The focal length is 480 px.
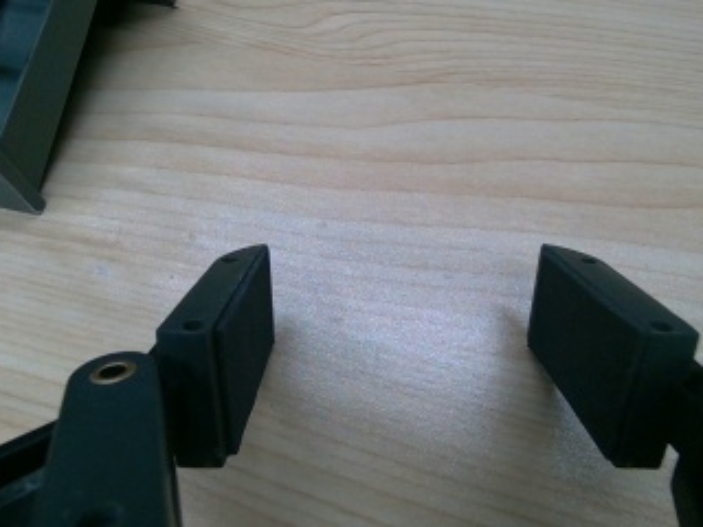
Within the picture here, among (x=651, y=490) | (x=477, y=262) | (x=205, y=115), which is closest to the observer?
(x=651, y=490)

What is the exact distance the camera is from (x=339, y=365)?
0.10m

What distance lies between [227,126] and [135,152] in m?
0.03

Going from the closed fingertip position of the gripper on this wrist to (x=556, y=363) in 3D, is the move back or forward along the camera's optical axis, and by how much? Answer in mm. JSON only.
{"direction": "back", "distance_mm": 29}

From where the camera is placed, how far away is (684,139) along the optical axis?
0.434 ft

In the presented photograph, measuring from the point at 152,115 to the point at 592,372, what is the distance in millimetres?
131

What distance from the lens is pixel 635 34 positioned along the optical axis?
155 mm

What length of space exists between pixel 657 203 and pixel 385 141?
0.07 meters

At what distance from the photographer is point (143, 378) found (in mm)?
62

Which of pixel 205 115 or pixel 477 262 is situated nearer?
pixel 477 262

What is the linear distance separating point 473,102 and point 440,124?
0.045 ft

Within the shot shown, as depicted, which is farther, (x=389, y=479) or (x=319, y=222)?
(x=319, y=222)

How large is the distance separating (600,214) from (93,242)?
128mm

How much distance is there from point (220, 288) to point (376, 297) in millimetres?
43

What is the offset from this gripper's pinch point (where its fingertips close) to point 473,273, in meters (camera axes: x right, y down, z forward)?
(0.017, -0.006, 0.001)

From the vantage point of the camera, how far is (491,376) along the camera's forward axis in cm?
10.1

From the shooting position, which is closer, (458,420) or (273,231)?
(458,420)

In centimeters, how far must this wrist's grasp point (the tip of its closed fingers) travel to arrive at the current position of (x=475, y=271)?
1.9

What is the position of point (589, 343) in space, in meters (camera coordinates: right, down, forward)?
(0.038, 0.013, 0.074)

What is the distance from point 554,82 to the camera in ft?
0.47

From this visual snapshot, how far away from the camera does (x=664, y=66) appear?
14.7 centimetres

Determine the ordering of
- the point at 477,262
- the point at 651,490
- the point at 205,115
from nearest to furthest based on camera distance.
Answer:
the point at 651,490 → the point at 477,262 → the point at 205,115

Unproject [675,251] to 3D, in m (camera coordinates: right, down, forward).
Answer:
(0.080, -0.003, 0.115)

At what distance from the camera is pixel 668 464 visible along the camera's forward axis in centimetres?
8.9

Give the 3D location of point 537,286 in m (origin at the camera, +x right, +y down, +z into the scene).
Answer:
(0.036, 0.004, 0.090)

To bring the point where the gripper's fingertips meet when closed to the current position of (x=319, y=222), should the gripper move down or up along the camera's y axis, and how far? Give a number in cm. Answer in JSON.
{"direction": "up", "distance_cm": 1.9}

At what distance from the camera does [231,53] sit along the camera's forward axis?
0.502 feet
